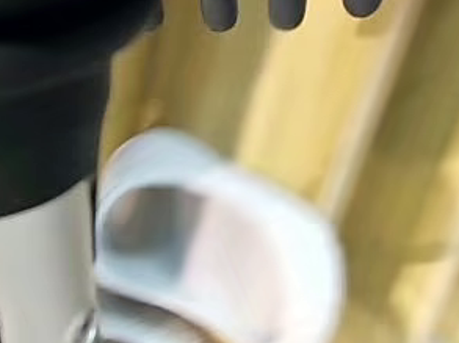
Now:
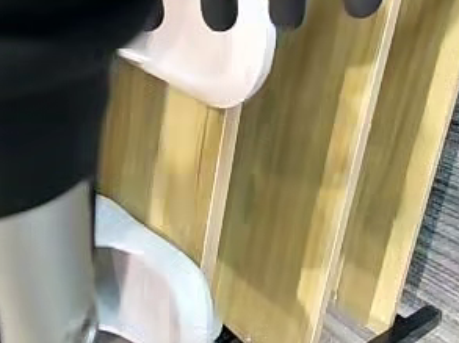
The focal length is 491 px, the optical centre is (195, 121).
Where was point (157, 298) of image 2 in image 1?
[249, 262]
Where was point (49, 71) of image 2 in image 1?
on the gripper
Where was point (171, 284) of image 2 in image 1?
[276, 241]
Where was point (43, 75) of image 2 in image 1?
on the gripper
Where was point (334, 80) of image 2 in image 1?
out of view
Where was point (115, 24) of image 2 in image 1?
on the gripper
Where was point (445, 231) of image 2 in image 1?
out of view
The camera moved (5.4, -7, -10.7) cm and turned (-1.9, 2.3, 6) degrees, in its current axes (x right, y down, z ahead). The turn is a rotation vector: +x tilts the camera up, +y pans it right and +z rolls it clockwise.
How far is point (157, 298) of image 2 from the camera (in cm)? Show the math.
In image 1: (249, 262)
Lens distortion: small
Without the rotation = (249, 262) rotated by (1.9, -2.3, -6) degrees = (242, 239)
Shift in x = 242 − 157 = 85 px
Pixels from centre = 242 − 195 = 47 px
Depth = (focal length × move right − pixels from centre × move ahead) / shift = (491 × 5.4 − 47 × (-10.7)) / 85 = (2651.4 − (-502.9)) / 85 = 3154.3 / 85 = 37.1 cm
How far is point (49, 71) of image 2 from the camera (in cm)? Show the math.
In image 1: it moves with the camera, so can't triangulate
Depth ≈ 5.0 cm
